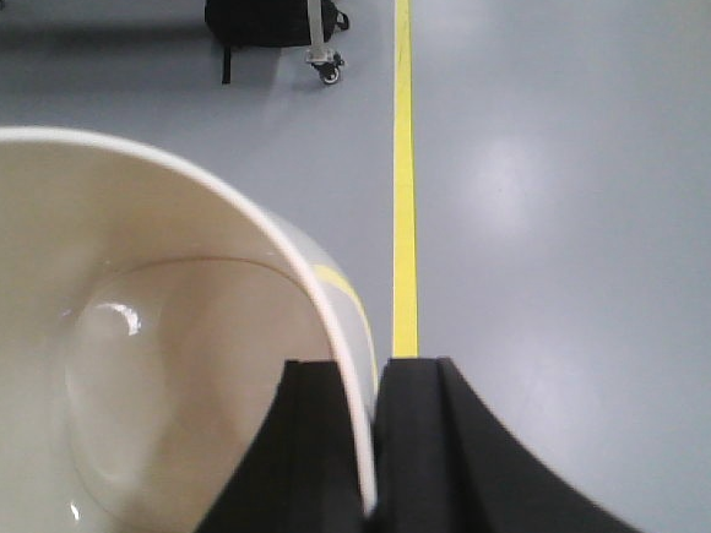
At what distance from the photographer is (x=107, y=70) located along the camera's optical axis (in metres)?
2.176

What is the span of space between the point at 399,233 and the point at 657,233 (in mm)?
749

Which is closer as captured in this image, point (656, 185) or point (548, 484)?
point (548, 484)

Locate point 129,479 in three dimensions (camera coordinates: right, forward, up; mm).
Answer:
(-65, 181, -61)

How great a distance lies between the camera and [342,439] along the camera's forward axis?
0.093 metres

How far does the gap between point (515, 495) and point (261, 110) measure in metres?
1.913

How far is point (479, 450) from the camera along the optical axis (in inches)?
3.30

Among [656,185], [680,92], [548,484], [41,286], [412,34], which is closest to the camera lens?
[548,484]

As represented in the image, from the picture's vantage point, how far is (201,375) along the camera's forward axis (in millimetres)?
189

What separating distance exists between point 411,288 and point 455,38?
90.4cm

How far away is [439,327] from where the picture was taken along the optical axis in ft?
5.318

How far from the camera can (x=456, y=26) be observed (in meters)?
2.203

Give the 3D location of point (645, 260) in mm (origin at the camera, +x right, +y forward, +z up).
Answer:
(642, 1343, 14)

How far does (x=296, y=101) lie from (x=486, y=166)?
644 mm

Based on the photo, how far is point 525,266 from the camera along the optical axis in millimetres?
1432

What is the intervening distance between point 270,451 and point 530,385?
132.2cm

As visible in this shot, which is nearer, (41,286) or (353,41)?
(41,286)

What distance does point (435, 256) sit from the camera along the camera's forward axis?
1.602 metres

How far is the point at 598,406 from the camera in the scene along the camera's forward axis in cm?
127.7

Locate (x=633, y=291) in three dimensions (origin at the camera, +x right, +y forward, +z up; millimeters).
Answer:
(598, 1308, -52)

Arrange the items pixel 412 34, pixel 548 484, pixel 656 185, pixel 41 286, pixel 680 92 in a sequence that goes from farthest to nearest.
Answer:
pixel 412 34, pixel 680 92, pixel 656 185, pixel 41 286, pixel 548 484

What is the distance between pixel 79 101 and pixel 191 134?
25.13 inches

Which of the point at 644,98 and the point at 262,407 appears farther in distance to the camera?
the point at 644,98
